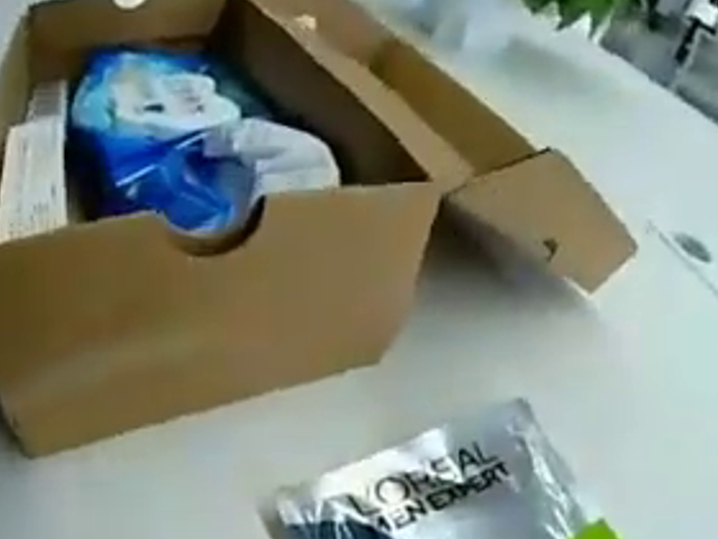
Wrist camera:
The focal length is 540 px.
What's the spatial distance between the surface at (593, 278) and the surface at (403, 327)? Answer: 10.8 centimeters
Which of the surface at (403, 327) and the surface at (280, 506) is at the front, depth-wise? Answer: the surface at (280, 506)
How far apart are the surface at (652, 186) and the surface at (103, 281) in real space, point to point? Answer: 51.2 centimeters
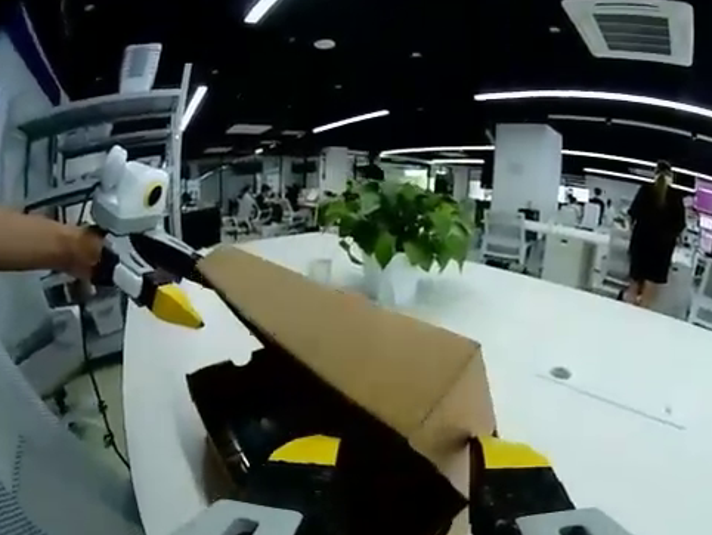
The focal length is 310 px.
What's the spatial distance between the surface at (665, 322) and the surface at (395, 237)? Answer: 82.4 centimeters
Which of the surface at (395, 237) and the surface at (321, 240) is at the front, depth-wise? Answer: the surface at (395, 237)
How far apart are the surface at (203, 181) and the surface at (194, 275) in real space, point to point? Answer: 657.2 centimeters
